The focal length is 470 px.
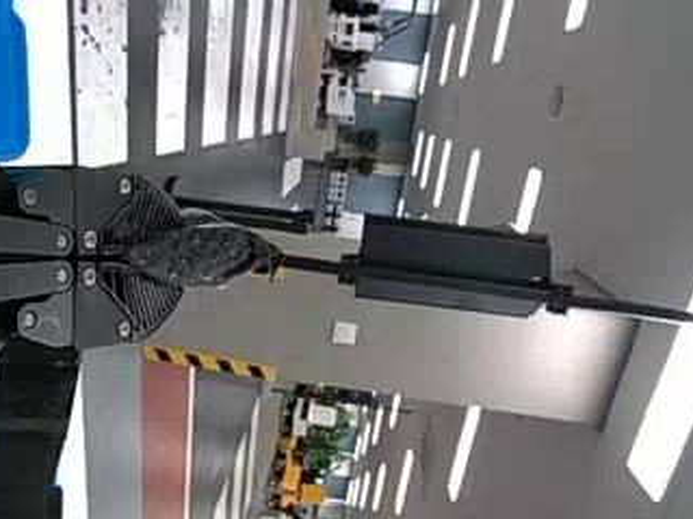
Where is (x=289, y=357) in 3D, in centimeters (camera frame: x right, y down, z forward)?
(-32.4, 55.5, 263.1)

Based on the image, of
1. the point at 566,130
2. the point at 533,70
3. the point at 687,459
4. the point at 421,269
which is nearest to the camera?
the point at 421,269

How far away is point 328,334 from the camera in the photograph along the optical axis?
258.9 cm

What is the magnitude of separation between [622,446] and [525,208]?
240.3 centimetres

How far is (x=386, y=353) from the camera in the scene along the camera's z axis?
2.609 m

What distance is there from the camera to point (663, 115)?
101.16 inches

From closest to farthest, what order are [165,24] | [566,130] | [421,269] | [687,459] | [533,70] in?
[421,269] < [687,459] < [165,24] < [566,130] < [533,70]

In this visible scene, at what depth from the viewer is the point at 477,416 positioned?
4829mm

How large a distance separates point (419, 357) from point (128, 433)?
171.3cm

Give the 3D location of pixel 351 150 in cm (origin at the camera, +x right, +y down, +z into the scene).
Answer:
(12.8, -273.4, 1170.9)

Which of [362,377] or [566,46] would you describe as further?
[566,46]

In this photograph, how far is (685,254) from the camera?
2246mm

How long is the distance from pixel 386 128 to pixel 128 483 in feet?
33.906

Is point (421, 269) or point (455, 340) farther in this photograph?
point (455, 340)

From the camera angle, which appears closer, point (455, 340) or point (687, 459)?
point (687, 459)

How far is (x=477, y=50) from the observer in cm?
731.5

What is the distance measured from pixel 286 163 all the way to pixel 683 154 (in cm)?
510.4

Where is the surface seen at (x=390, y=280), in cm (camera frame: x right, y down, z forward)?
(16.0, 7.5, 171.9)

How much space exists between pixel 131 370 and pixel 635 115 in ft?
10.859

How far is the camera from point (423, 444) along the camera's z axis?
610.7 centimetres

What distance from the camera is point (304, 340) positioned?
2.603m

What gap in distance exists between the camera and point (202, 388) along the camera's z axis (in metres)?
4.031

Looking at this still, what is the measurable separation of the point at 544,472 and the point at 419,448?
10.270 feet
